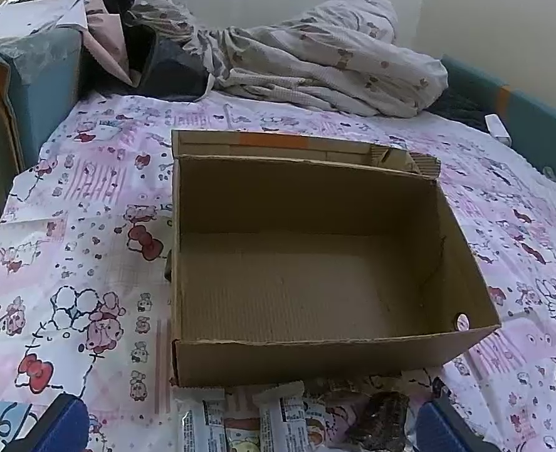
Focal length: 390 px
* **the spot at 285,150 camera depth:** 0.550 meters
* **deeper of the spot at 452,299 and the spot at 383,244:** the spot at 383,244
* **true distance the spot at 495,73 to the spot at 383,244:** 1.358 meters
* **camera range to the spot at 362,331:** 0.378 meters
* **camera-to-spot at 495,73 distance:** 1.343 meters
* **the spot at 435,147 range from camera:** 0.983 meters
* **point-to-point distance the spot at 452,299–the spot at 435,147:** 0.722 meters
* **distance the spot at 285,150 to the spot at 362,331:** 0.286 meters
